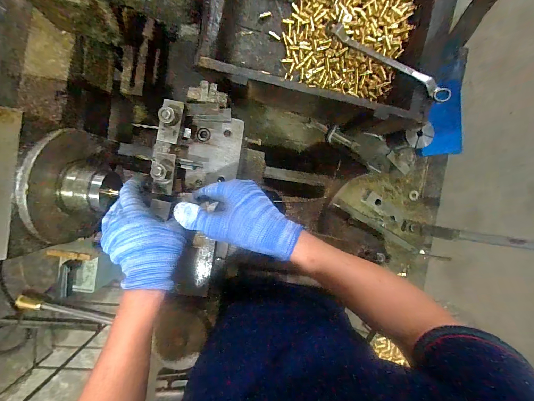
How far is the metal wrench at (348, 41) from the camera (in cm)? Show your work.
Edge pixels: (329, 25), (449, 99)
Actual span across the line of sight ≈ 26.1 cm
Apparent span = √((449 − 329)² + (99 − 25)²) = 141 px
Focal length ≈ 240 px
Distance from the camera = focal length × actual span ÷ apparent span = 240 × 26.1 ÷ 141 = 44.4 cm
